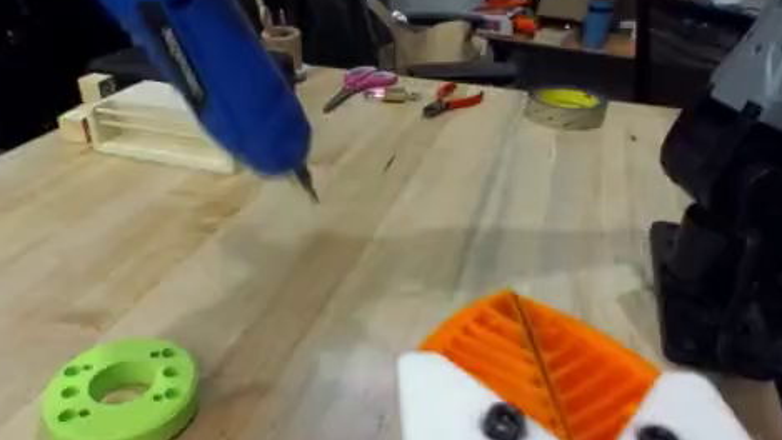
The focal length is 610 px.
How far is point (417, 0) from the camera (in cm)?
215.9
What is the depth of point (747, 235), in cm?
39.9
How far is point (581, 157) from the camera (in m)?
0.719
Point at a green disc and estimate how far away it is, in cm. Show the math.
Position in the image: (100, 427)
Edges: (42, 399), (195, 399)
Apparent size = 195 - 42 = 153 px
Real size ~ 8.7 cm
Distance from the camera = focal length * real size / apparent size = 610 * 8.7 / 153 = 34.7 cm
